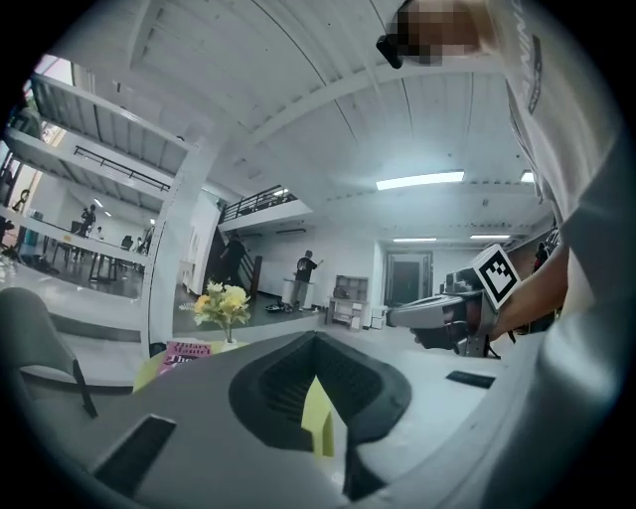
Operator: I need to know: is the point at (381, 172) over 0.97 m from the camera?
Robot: yes
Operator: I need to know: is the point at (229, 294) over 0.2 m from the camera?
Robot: yes
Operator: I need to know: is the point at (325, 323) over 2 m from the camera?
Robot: yes
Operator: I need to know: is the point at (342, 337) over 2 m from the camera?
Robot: yes
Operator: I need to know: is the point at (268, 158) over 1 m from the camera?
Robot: yes
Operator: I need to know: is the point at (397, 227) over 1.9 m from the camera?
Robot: yes
